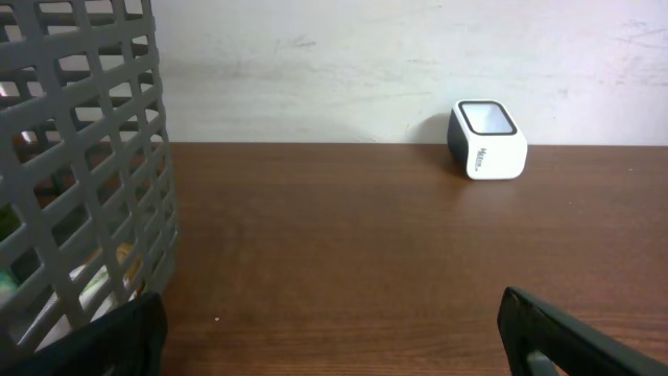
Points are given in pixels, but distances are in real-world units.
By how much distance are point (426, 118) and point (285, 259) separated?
392 millimetres

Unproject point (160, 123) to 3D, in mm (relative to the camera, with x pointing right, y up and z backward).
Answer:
(-134, 50, -259)

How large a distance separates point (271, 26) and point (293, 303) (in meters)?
0.43

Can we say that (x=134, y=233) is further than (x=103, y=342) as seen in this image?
Yes

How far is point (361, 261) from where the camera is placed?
1.181ft

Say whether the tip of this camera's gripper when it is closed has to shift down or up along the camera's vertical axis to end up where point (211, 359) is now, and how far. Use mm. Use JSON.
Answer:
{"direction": "down", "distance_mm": 99}

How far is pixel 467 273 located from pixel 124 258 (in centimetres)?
30.4

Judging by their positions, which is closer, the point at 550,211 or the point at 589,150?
the point at 550,211

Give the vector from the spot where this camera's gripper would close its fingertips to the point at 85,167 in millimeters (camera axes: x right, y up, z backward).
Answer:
(-129, 45, -79)

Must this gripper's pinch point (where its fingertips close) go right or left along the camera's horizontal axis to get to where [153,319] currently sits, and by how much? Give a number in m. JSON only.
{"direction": "left", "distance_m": 0.048}

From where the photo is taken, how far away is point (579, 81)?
22.90 inches

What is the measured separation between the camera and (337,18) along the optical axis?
1.748 feet

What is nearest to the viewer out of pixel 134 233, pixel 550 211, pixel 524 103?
pixel 134 233

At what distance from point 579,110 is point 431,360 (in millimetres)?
575

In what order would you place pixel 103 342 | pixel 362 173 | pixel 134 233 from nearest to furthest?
pixel 103 342 → pixel 134 233 → pixel 362 173

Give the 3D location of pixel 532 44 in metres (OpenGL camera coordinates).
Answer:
(0.324, 0.237, -0.551)

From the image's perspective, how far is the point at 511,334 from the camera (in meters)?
0.09

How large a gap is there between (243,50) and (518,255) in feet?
1.64

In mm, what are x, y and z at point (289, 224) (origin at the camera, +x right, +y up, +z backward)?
(-56, -43, -416)

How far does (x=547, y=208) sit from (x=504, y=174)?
0.08 m

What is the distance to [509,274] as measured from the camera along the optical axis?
34.6 cm

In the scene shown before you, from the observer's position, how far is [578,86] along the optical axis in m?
0.59

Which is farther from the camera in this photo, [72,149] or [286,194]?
[286,194]

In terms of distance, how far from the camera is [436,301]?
1.029 feet

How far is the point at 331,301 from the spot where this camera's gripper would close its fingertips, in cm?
22.9

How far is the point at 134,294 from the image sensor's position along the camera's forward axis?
24.7 centimetres

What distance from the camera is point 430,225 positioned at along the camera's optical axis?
41.8cm
